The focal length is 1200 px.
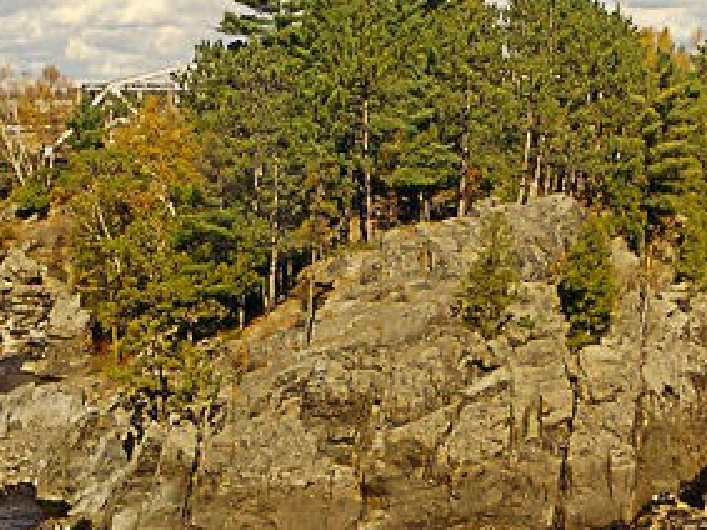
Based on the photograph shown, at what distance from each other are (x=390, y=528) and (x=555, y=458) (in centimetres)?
780

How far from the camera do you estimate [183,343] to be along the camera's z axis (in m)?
55.2

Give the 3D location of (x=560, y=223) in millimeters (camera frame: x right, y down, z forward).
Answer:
(12936, -2570, 74432)

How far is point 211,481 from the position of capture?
49.4m

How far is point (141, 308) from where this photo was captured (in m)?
59.1

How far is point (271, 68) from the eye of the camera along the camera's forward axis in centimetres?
6563

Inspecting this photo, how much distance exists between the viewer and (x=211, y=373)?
53734mm

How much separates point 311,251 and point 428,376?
24.9 m

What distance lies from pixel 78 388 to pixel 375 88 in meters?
25.6

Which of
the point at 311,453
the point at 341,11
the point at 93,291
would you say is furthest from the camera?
the point at 341,11

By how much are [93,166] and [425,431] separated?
36.0 m

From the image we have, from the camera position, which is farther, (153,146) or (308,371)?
(153,146)

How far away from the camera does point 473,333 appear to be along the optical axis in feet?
185

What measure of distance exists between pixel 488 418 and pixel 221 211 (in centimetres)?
2169

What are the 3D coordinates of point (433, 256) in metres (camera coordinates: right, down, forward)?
(4.39, -0.47, 65.66)

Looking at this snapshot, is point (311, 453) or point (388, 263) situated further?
point (388, 263)

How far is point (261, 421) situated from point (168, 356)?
6.62m

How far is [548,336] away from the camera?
5767cm

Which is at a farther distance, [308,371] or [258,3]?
[258,3]

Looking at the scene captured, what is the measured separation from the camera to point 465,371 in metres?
53.6

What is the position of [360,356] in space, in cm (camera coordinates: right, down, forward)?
(35, 406, 5336)

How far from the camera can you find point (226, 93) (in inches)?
2567

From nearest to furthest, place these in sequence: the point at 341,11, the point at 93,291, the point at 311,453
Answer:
the point at 311,453 → the point at 93,291 → the point at 341,11
